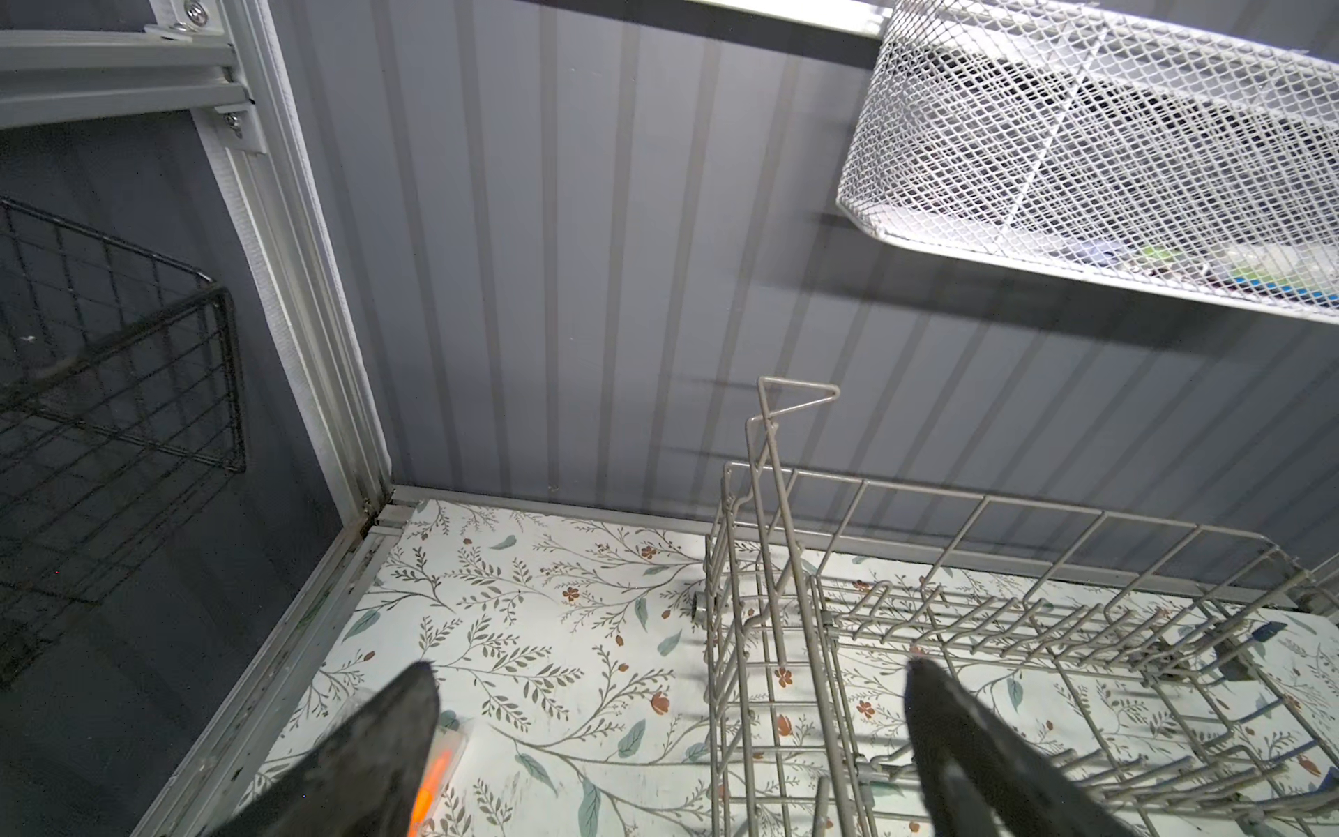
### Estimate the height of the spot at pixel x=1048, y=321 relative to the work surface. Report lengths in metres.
It's 0.274 m up.

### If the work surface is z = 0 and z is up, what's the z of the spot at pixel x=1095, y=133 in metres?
Its height is 0.411 m.

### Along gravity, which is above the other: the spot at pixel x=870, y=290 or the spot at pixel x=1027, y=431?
It's the spot at pixel x=870, y=290.

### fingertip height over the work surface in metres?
The tips are 0.320 m up.

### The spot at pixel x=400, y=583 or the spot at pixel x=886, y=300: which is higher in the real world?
It's the spot at pixel x=886, y=300.

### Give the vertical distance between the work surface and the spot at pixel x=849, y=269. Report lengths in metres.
Its height is 0.291 m.

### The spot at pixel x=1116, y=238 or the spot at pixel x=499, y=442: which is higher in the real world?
The spot at pixel x=1116, y=238 is higher.

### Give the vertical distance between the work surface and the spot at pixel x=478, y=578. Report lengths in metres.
It's 0.000 m up.

